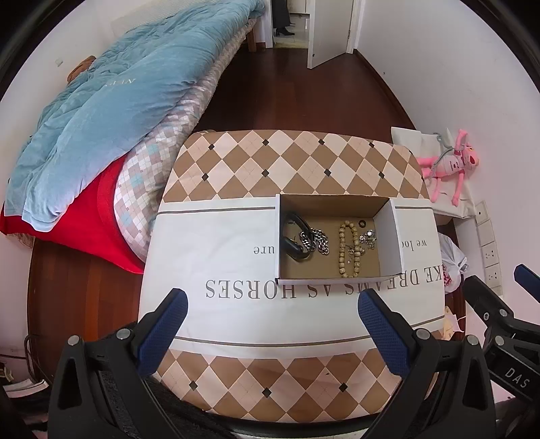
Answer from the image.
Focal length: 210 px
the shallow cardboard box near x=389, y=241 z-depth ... 0.287 m.
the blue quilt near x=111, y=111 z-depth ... 0.305 m.
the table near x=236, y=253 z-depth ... 0.339 m.
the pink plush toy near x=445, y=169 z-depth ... 0.625 m.
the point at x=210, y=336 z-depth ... 0.290 m.
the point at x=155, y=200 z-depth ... 0.418 m.
